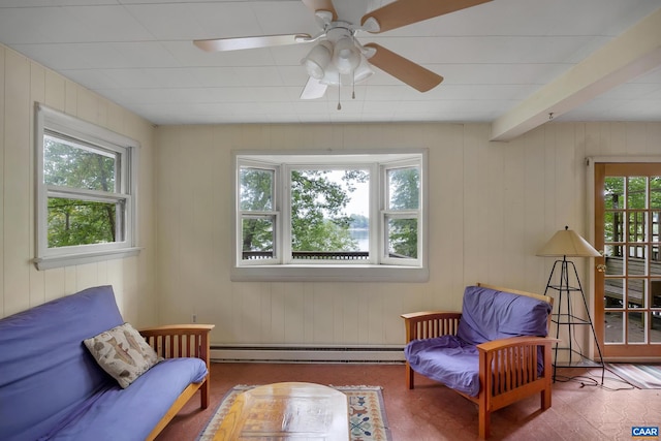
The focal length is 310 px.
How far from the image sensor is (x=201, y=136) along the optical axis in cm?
322

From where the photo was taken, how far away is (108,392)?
5.91ft

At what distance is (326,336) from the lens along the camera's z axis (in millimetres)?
3170

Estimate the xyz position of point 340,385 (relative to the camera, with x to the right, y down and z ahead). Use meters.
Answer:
(0.08, 1.40, 2.65)

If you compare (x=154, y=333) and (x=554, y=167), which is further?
(x=554, y=167)

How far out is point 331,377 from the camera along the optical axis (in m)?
2.80

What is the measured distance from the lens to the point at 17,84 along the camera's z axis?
1.86m

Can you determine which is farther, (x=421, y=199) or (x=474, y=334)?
(x=421, y=199)

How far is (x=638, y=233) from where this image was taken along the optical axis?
3.06 meters

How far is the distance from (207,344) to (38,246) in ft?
4.16

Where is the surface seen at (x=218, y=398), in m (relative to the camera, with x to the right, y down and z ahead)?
(-0.90, 1.42, 2.50)

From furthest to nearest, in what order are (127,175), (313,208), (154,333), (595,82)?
1. (313,208)
2. (127,175)
3. (154,333)
4. (595,82)

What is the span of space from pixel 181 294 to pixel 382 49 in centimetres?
298

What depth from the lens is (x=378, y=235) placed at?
3455 millimetres

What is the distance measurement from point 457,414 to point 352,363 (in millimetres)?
1075

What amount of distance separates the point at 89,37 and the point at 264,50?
95cm

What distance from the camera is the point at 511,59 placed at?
75.6 inches

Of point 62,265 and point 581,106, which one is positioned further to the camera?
point 581,106

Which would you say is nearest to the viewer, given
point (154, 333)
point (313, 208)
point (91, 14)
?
point (91, 14)

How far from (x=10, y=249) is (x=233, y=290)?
67.9 inches

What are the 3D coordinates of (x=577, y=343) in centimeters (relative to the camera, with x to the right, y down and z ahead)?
(245, 122, 309)

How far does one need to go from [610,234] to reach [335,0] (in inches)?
137

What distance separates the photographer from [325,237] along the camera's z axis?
350 cm
